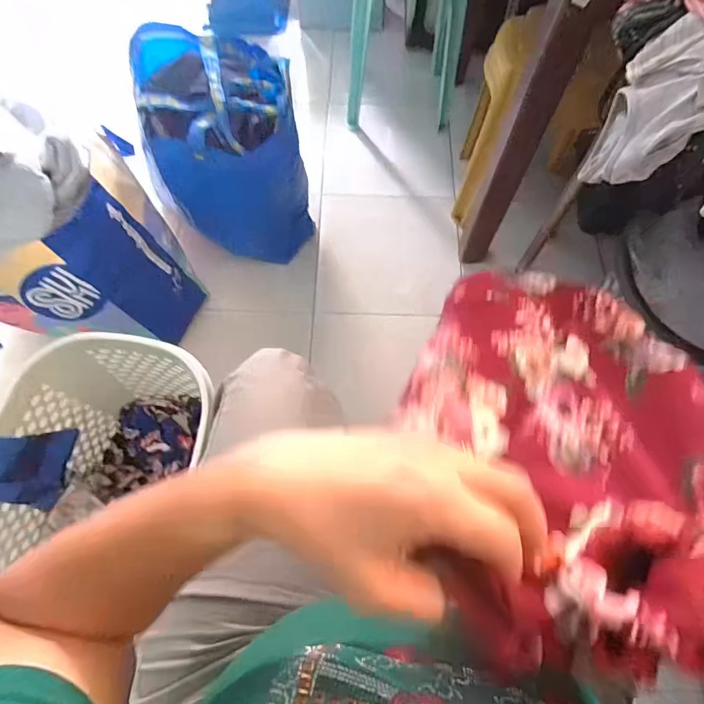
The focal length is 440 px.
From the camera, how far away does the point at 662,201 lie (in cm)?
88.2

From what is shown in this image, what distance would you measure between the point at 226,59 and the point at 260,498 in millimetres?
1016

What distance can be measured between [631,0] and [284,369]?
0.649 meters

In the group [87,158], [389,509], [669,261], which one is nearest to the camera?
[389,509]

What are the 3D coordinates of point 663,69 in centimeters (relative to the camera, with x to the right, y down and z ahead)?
(33.8, -30.6, 47.2)

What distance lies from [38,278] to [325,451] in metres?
0.833

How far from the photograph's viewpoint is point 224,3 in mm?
1495

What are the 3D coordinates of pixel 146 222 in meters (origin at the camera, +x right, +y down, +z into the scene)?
(-0.452, -0.285, 0.959)

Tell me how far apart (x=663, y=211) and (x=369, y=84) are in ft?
4.016

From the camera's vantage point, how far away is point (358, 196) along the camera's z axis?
1.273 meters

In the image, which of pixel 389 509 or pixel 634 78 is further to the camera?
pixel 634 78

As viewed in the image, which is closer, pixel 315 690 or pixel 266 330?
pixel 315 690

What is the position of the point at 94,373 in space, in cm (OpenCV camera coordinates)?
(-46.5, 4.0, 78.8)

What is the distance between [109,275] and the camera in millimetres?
866

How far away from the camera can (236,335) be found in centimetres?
110.7

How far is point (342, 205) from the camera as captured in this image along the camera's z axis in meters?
1.266

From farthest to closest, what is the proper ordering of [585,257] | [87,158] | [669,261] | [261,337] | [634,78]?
[585,257] > [261,337] > [669,261] > [87,158] > [634,78]

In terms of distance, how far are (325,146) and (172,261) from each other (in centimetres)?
64.8

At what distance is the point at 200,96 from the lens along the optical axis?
0.865 meters

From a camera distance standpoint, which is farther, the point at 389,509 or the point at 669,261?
the point at 669,261

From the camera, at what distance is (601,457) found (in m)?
0.356

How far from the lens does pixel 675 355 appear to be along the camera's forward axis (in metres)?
0.391

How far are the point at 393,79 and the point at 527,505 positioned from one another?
1.837 meters
